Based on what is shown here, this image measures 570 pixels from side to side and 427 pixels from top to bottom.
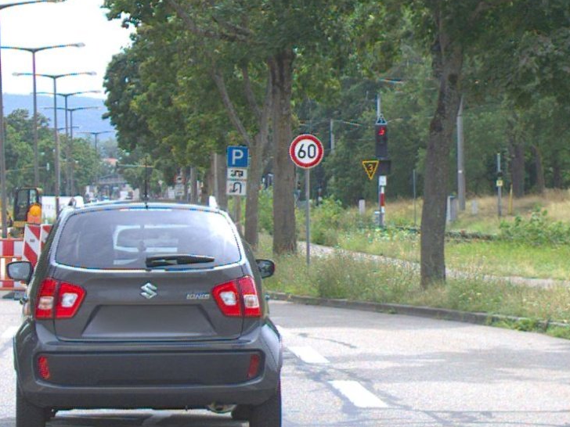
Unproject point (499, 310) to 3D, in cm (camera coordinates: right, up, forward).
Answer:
(296, -132, 3699)

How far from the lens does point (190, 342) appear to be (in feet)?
51.2

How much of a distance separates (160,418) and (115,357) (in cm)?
89

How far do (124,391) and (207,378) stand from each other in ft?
1.60

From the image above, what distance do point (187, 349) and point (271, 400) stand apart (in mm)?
574

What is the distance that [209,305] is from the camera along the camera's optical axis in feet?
51.2

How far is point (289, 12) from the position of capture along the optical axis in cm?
5213

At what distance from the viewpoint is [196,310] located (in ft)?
51.1

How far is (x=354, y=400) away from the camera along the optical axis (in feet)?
69.9

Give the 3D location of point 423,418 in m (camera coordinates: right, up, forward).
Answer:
(1.00, -1.48, 19.39)

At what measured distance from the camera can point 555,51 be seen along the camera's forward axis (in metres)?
38.3

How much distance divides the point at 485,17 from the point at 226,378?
85.9ft

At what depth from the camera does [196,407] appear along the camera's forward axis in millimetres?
15636

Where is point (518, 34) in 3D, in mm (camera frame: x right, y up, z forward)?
(3482, 2639, 40070)

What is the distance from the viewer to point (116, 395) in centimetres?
1563

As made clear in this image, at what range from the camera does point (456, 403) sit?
829 inches
